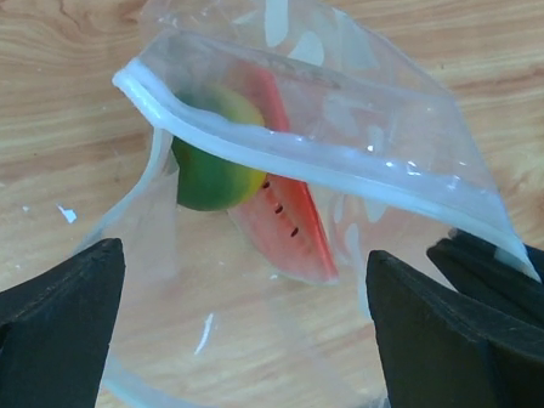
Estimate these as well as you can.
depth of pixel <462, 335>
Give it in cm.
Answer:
8.6 centimetres
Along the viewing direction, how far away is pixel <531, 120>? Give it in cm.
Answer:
49.7 centimetres
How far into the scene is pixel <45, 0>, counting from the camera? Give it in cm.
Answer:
31.7 centimetres
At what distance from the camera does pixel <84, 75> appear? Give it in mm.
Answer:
329 millimetres
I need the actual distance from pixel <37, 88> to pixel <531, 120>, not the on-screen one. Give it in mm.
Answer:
464 millimetres
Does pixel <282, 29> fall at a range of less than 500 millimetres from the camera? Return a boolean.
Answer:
true
